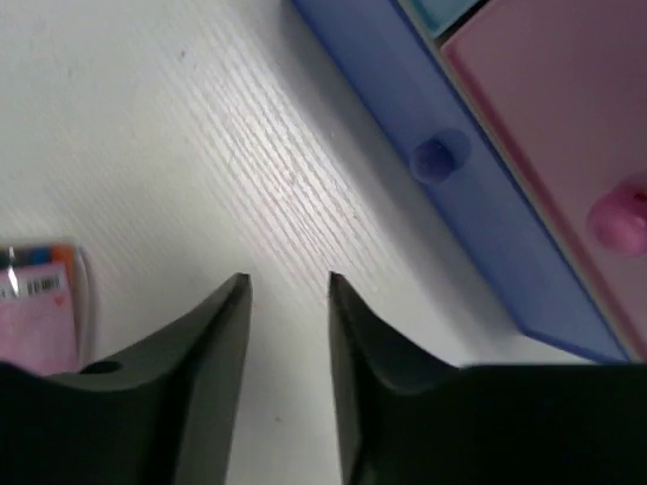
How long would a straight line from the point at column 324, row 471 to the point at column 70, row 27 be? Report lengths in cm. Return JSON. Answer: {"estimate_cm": 25.3}
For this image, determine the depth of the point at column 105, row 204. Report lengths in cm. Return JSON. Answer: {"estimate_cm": 21.7}
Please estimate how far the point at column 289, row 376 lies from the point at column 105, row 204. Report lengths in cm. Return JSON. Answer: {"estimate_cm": 12.4}
